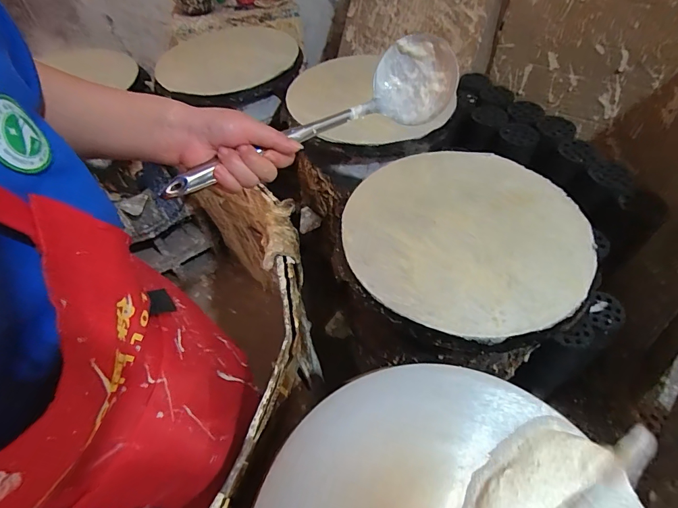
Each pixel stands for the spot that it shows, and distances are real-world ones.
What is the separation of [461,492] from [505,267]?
313 mm

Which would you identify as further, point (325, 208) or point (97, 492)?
point (325, 208)

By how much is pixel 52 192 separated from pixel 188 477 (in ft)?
1.359

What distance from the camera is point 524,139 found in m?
1.042

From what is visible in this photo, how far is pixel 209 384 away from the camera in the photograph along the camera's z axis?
1.892 feet

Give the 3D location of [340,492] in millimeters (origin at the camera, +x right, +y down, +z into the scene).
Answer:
(1, 244, 402)

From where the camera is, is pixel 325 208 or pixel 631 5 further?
pixel 631 5

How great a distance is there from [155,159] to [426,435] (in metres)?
0.402

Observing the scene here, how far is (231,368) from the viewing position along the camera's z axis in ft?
2.312

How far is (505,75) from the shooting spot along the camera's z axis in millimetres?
1432

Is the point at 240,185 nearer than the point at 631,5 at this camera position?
Yes

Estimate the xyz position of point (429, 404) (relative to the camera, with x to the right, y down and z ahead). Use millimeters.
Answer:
(105, 174, 453)

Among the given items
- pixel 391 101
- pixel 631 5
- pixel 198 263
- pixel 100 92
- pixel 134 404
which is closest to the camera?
pixel 100 92

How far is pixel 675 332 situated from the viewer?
92.8cm

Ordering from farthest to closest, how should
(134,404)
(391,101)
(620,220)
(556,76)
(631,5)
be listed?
(556,76), (631,5), (620,220), (391,101), (134,404)

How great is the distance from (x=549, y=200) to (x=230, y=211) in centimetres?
86.9

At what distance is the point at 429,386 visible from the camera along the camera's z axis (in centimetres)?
46.7

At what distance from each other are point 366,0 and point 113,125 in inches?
60.91

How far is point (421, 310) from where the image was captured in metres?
0.543

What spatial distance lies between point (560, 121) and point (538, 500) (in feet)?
3.286

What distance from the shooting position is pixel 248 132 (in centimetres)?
37.4

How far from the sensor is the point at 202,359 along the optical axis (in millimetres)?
577

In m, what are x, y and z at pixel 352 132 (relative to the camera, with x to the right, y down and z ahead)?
(0.028, -0.247, 0.795)
